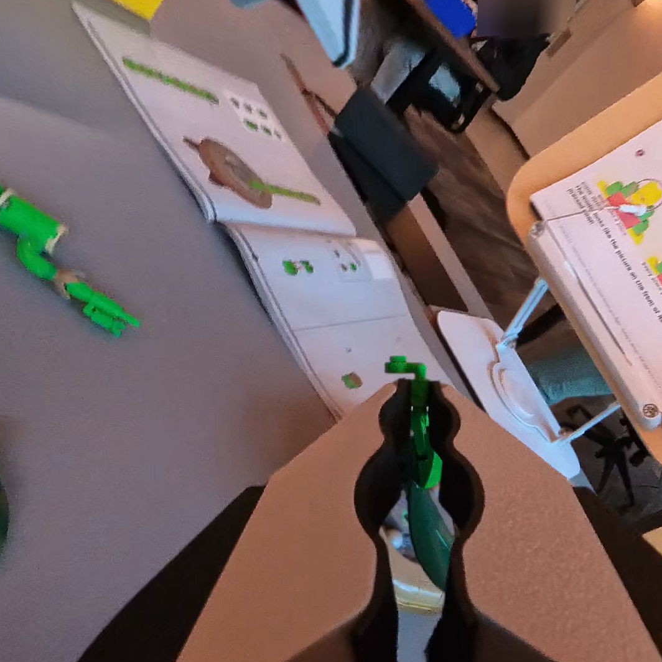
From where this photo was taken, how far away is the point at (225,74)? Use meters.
0.567m.
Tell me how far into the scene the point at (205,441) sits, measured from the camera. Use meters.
0.269m.
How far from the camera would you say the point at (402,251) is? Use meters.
0.595m.
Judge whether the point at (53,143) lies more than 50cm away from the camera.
No.
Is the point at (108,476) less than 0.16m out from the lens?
No.
